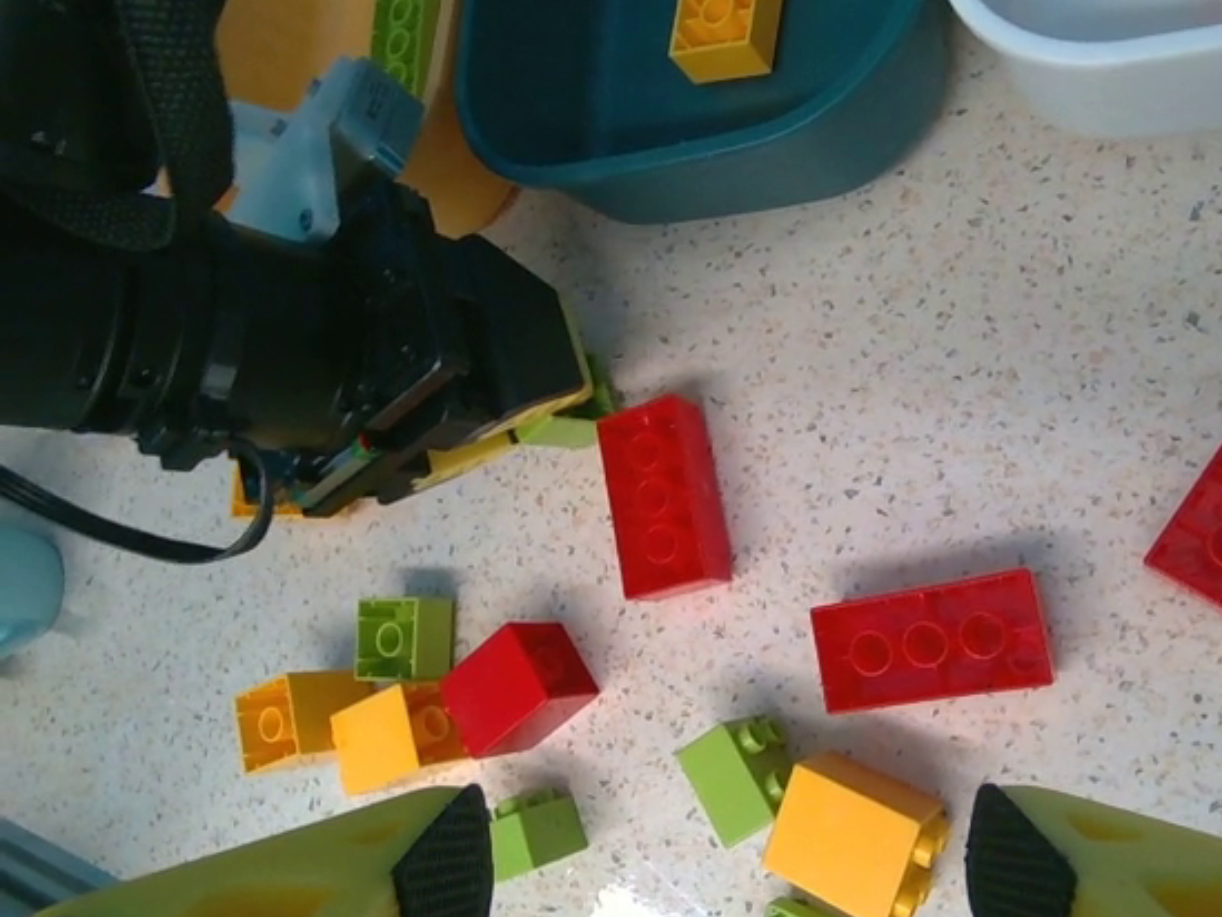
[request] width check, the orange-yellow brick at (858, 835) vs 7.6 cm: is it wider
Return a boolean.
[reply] false
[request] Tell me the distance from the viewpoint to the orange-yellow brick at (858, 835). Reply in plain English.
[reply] That's 23.7 cm.
